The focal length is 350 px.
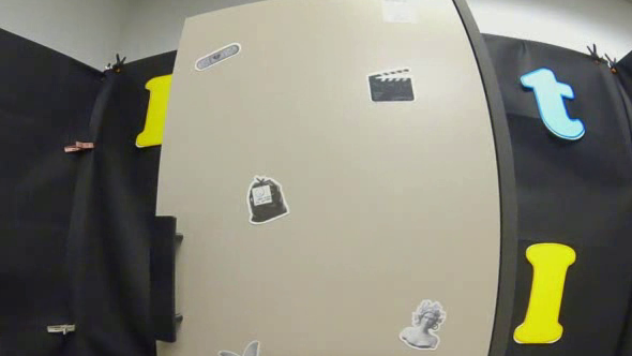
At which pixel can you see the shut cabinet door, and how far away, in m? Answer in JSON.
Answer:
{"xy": [328, 260], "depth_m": 0.338}

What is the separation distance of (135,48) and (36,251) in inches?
48.07

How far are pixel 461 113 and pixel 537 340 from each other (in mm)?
808

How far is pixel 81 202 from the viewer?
96.1 centimetres

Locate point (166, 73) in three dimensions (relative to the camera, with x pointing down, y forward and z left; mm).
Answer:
(-459, 1124, 522)

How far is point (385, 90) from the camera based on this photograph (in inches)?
15.00

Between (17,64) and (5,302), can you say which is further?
(17,64)

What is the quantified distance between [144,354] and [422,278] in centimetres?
90.2

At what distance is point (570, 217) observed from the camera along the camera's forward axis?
2.566ft

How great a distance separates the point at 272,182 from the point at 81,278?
2.968ft

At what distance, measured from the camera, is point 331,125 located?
14.97 inches

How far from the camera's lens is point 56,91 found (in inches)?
40.10

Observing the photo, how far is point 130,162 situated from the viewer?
101.1cm

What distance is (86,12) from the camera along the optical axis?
4.330ft

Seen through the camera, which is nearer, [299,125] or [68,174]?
[299,125]

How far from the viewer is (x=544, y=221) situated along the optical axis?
31.45 inches

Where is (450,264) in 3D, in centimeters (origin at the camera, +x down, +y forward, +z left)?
(9.1, 31.3, -13.6)

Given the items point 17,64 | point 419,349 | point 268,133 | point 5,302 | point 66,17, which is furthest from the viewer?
point 66,17
